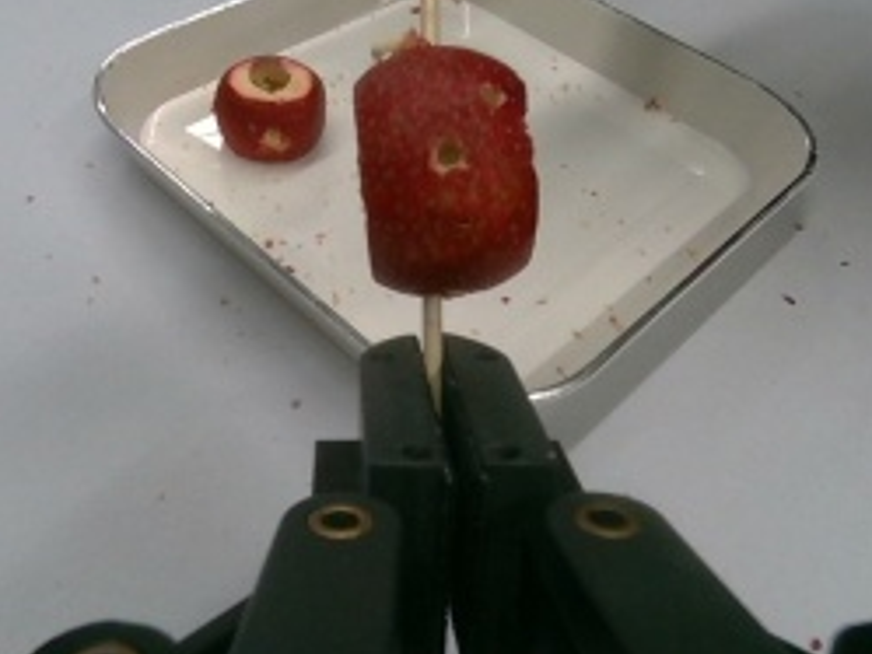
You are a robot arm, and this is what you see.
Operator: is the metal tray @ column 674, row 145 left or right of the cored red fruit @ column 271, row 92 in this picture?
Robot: right
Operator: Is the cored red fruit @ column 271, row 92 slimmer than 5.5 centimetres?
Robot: yes
